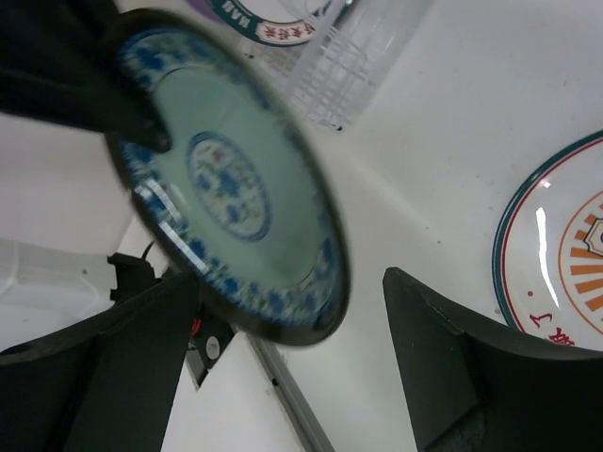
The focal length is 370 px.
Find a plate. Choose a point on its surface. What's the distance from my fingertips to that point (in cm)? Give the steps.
Where the fingertips would meet: at (290, 276), depth ~ 14.9 cm
Plate: at (236, 201), depth ~ 17.1 cm
Ahead = object depth - fingertip depth = 17.1 - 14.9 = 2.2 cm
Right of the fingertips ~ -2.6 cm
Down from the fingertips ~ -3.1 cm
Straight-line distance = sqrt(ahead**2 + right**2 + down**2) = sqrt(2.2**2 + (-2.6)**2 + (-3.1)**2) = 4.6 cm
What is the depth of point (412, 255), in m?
0.328
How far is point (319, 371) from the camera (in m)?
0.379
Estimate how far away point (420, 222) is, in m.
0.326
